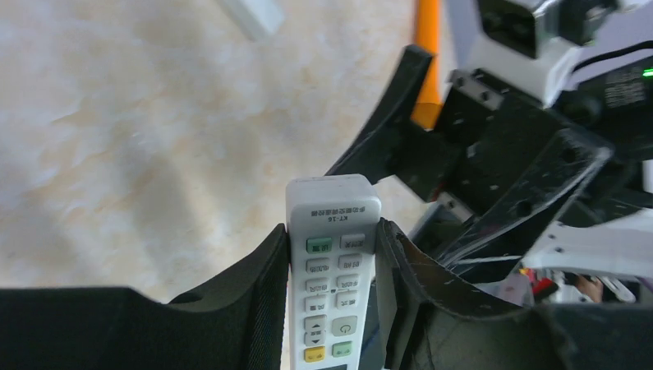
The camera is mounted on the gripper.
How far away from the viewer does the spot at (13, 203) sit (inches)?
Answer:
8.1
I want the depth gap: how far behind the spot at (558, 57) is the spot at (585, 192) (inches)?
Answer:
3.2
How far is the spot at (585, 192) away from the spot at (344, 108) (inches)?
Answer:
10.3
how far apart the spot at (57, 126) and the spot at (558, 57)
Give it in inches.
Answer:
11.6
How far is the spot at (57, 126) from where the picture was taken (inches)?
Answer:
8.7
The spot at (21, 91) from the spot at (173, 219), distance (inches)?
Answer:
4.7
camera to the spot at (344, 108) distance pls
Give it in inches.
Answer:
16.9
